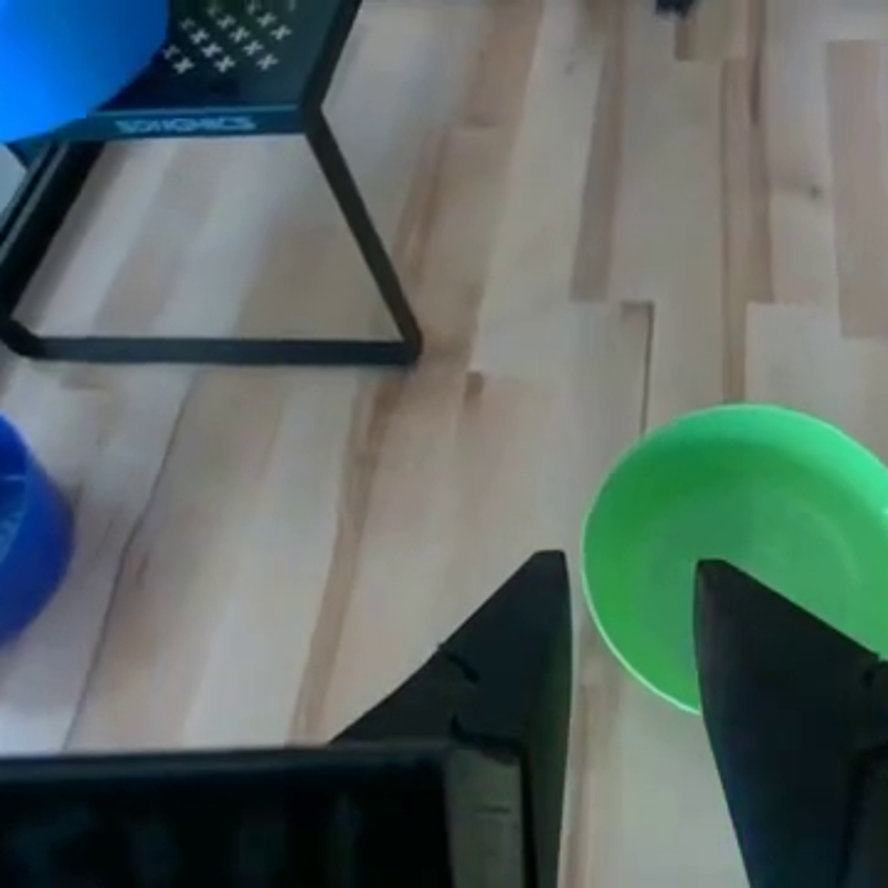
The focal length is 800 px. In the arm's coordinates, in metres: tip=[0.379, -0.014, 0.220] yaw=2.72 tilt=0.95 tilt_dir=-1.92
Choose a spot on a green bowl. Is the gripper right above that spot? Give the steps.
Green bowl: at (748, 484)
Where the gripper would land: (658, 836)
Gap right in the image ~ 0.046 m
Gap up in the image ~ 0.130 m
Image right, in the arm's axes = (cos(yaw), sin(yaw)) = (cos(2.72), sin(2.72)) = (-0.912, 0.409)
Image up, in the arm's axes = (-sin(yaw), cos(yaw)) = (-0.409, -0.912)
Move = gap right * image right + gap up * image up = 0.046 * (-0.912, 0.409) + 0.130 * (-0.409, -0.912) = (-0.095, -0.100) m
New position = tip + move = (0.379, -0.014) + (-0.095, -0.100) = (0.284, -0.114) m
Distance to move = sqrt((-0.095)**2 + (-0.100)**2) = 0.138 m
Lined up (within 0.02 m)? 0.138 >= 0.02, so no
